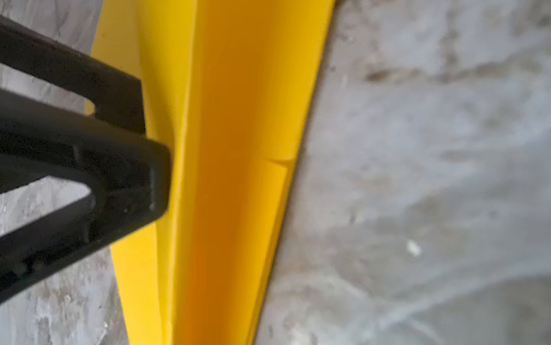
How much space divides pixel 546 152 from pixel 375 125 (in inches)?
0.92

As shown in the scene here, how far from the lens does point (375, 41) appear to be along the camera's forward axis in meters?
0.081

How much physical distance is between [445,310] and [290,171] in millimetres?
34

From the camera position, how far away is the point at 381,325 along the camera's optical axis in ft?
0.239

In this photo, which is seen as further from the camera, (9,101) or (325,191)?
(325,191)

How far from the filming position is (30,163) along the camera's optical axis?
6.5 cm

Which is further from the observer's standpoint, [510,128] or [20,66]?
[20,66]

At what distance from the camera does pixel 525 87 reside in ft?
0.218

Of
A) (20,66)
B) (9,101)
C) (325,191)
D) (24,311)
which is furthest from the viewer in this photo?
(24,311)

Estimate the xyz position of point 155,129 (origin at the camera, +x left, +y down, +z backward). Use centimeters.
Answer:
(2.9, -0.9, -9.7)

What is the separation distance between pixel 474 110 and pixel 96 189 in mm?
62

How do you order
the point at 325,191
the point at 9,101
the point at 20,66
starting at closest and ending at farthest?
1. the point at 9,101
2. the point at 325,191
3. the point at 20,66

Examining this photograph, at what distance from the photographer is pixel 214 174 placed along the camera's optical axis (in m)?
0.083

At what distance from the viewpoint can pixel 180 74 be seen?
8.5cm

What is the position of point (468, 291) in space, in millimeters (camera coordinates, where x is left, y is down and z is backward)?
(-26, 16, -67)

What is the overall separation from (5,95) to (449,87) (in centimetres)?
6.9

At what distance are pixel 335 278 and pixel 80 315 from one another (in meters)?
0.102

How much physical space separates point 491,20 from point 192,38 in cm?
4.7

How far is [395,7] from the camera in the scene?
0.079 meters

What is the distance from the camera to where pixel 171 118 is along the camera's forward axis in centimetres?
8.7

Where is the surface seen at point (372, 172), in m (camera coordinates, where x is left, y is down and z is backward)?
(-0.015, 0.000, -0.078)

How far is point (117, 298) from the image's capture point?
0.121m

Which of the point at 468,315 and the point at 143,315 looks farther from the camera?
the point at 143,315
